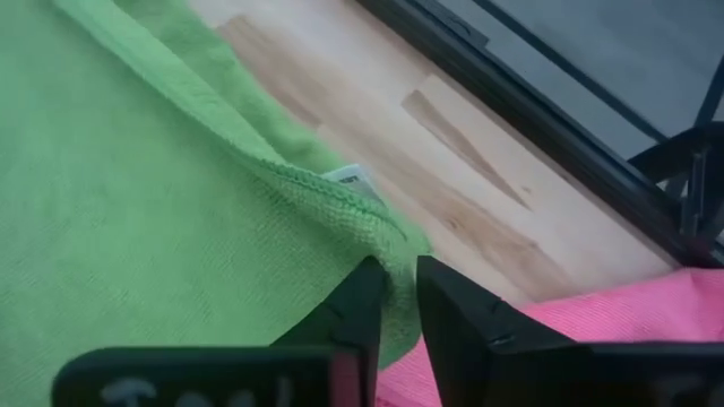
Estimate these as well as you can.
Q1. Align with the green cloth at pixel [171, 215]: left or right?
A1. left

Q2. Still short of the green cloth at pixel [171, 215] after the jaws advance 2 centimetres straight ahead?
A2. yes

